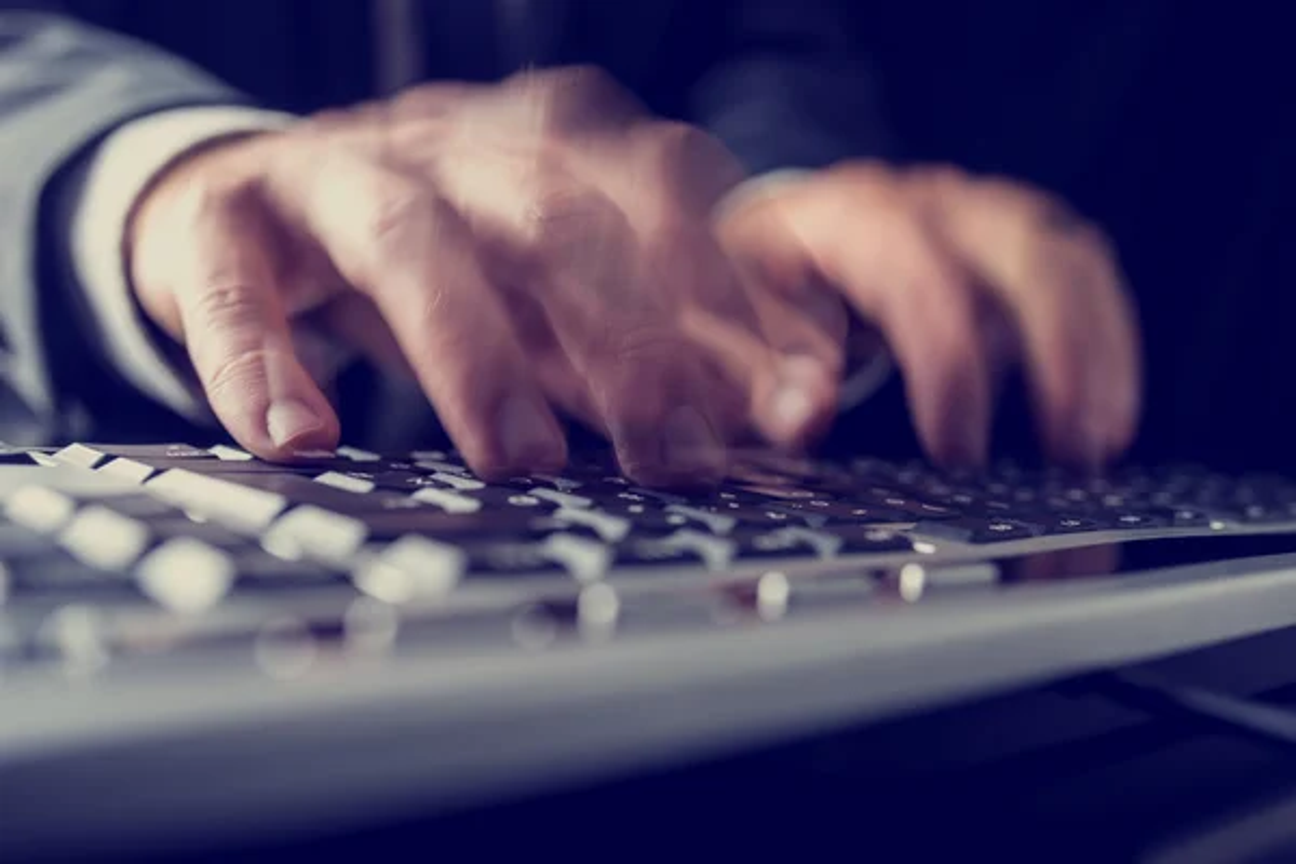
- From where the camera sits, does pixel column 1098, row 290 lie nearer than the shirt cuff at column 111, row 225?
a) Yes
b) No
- b) No
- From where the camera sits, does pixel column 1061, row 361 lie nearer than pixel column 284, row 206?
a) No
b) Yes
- a) No
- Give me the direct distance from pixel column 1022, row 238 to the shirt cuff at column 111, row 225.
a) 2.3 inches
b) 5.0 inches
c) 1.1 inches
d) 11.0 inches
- d) 11.0 inches
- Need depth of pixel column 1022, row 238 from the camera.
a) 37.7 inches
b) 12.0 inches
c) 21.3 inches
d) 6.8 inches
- c) 21.3 inches
